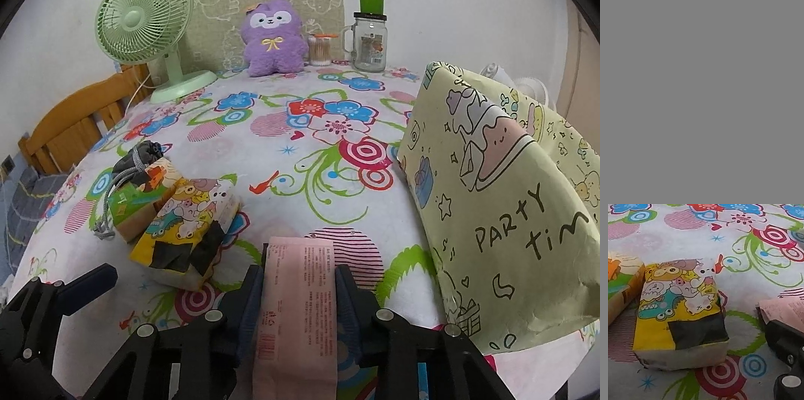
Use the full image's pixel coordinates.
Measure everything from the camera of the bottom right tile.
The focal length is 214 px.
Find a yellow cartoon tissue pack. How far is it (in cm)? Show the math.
Location: (681, 312)
Edge pixels: (637, 318), (722, 311)
Size in pixels = √((722 − 637)² + (318 − 311)²) = 85 px
True size ≈ 4.9 cm
Depth = focal length × true size ÷ size in pixels = 214 × 4.9 ÷ 85 = 12.3 cm
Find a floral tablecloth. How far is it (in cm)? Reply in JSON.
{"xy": [684, 222], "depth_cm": 25.7}
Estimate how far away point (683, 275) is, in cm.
14.4
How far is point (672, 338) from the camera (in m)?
0.112
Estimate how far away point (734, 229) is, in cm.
24.1
